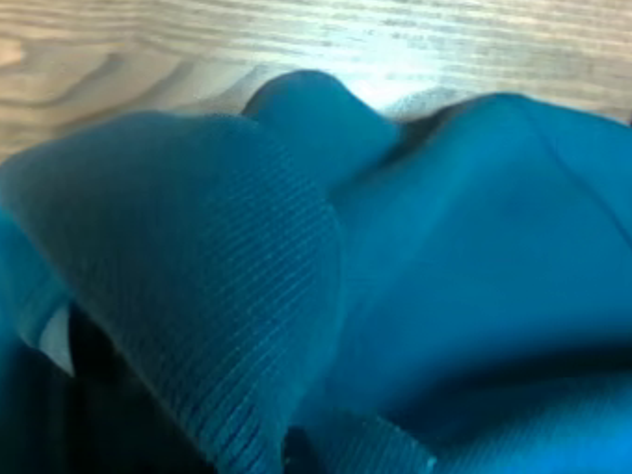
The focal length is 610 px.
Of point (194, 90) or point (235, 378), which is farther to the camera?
point (194, 90)

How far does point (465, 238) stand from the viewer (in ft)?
0.869

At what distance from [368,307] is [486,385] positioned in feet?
0.199

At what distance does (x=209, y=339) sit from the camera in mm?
89

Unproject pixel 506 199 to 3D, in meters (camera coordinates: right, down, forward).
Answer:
(0.082, -0.016, 0.272)

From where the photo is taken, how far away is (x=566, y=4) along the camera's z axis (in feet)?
0.919

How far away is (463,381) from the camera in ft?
0.843

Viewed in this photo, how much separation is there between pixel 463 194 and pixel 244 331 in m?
0.191

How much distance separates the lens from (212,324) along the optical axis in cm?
9.2

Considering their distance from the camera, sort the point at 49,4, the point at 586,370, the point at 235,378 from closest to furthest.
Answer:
the point at 235,378 → the point at 49,4 → the point at 586,370

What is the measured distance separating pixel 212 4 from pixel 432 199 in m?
0.124

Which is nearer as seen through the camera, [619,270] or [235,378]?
[235,378]

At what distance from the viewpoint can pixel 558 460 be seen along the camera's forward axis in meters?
0.244

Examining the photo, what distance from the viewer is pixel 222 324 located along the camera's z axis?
92 mm

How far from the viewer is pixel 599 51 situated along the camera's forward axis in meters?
0.285

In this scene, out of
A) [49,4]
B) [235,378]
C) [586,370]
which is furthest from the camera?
[586,370]

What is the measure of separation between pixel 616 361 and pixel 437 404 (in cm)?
8.8

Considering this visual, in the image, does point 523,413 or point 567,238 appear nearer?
point 523,413

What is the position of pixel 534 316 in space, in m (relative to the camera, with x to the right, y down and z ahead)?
(0.093, 0.035, 0.270)

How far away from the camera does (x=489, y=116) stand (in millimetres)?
268

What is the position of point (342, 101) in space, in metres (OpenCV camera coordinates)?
(0.011, -0.058, 0.262)

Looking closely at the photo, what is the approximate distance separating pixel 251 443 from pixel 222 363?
0.042 feet

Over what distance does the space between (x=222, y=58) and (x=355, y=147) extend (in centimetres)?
6.9
